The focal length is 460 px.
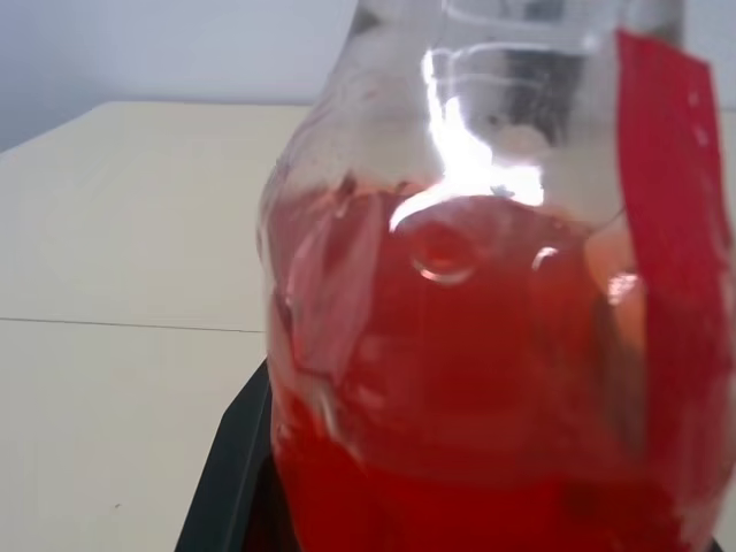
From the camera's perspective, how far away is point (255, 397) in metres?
0.07

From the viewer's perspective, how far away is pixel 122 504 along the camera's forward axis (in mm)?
146

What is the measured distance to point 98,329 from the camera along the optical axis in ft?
0.73

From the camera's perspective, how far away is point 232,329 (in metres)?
0.22

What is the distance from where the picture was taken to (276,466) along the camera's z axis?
2.64 inches

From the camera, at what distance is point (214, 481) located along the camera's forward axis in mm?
62

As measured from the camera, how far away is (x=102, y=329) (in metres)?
0.22

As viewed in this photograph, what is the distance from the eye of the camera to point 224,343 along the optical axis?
0.21 meters

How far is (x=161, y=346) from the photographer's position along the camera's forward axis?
21.1 cm
